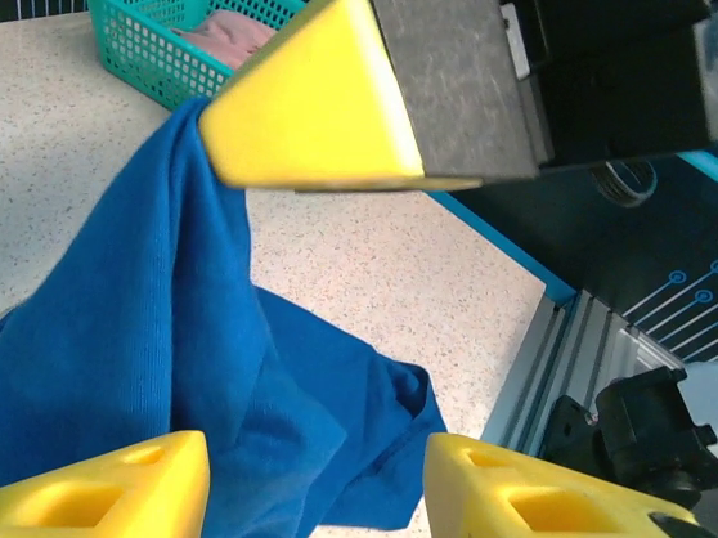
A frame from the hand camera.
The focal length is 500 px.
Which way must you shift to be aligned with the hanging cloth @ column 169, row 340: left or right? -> For the hanging cloth @ column 169, row 340, it's left.
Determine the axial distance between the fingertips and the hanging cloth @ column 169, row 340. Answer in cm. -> Roughly 1.5 centimetres ahead of the tips.
